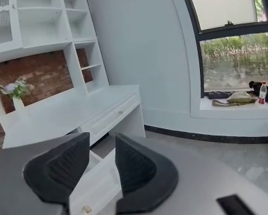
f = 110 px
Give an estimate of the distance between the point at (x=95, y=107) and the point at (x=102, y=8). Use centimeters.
roughly 125.5 cm
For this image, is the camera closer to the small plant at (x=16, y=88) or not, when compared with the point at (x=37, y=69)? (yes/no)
yes
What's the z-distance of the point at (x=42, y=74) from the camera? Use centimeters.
roughly 74.9 cm
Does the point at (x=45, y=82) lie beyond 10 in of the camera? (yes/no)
yes
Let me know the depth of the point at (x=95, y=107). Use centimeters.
roughly 68.7 cm
